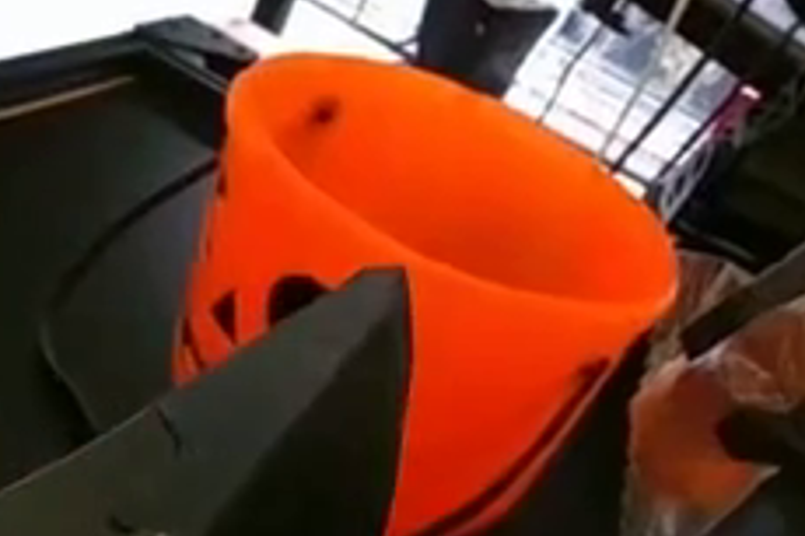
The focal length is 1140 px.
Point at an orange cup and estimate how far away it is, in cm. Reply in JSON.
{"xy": [386, 173], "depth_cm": 49.2}
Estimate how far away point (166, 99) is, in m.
0.673
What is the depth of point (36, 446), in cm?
39.5
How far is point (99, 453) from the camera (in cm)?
6.9
